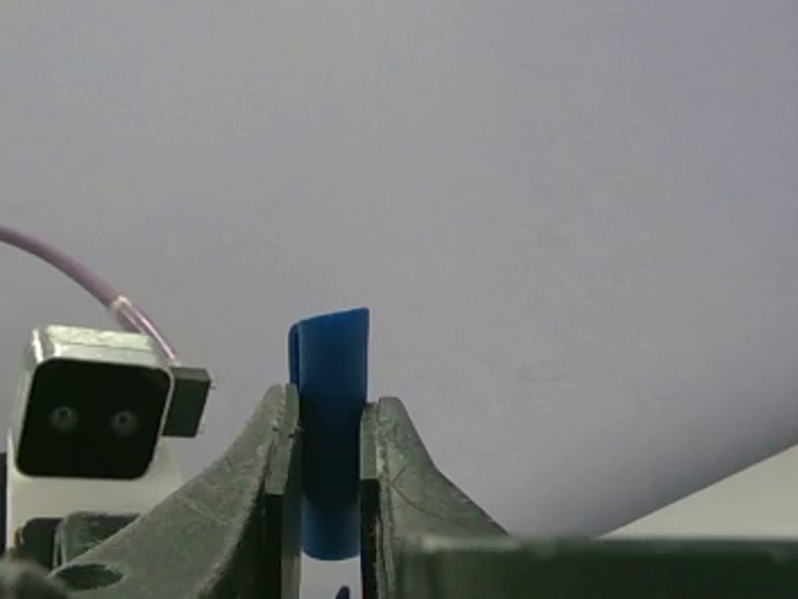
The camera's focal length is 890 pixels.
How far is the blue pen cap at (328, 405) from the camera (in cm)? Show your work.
Real span ≈ 3.9 cm
Opposite edges: (328, 314), (328, 559)
Span in pixels = 559 - 314 = 245 px
Depth = focal length · real span / span in pixels = 890 · 3.9 / 245 = 14.2 cm
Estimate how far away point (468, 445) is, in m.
0.81
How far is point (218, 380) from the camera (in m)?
0.76
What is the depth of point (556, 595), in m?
0.03
